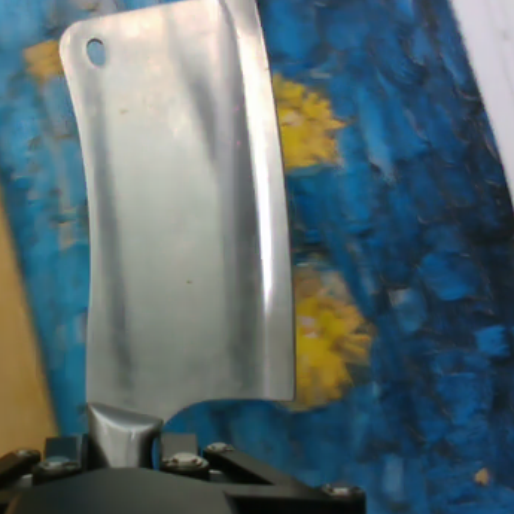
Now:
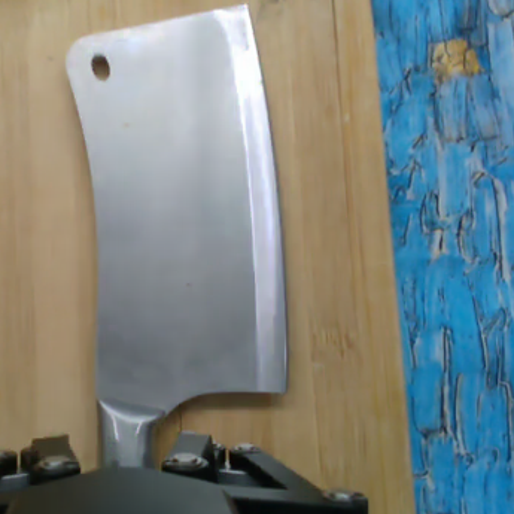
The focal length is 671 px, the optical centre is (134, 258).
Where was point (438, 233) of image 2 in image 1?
[66, 224]
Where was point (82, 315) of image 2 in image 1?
out of view
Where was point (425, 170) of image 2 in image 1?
[46, 168]
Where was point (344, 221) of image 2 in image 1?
out of view
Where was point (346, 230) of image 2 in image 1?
out of view
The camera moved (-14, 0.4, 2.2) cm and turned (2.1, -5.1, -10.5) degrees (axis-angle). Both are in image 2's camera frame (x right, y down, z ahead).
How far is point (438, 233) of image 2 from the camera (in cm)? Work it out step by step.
Same point in image 1: (66, 224)
Lens distortion: small
Without the rotation = (66, 224) rotated by (-2.1, 5.1, 10.5) degrees = (131, 242)
Parallax in x = 131 - 438 = -307 px
Pixels from centre = 131 - 134 = -3 px
Depth = (focal length * move right - pixels from centre * move ahead) / parallax = (671 * (-14) - (-3) * 2.2) / (-307) = (-9394 - (-6.6)) / (-307) = -9387.4 / (-307) = 30.6 cm
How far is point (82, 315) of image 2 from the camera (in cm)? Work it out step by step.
Same point in image 1: out of view, so can't triangulate
Depth ≈ 29.5 cm
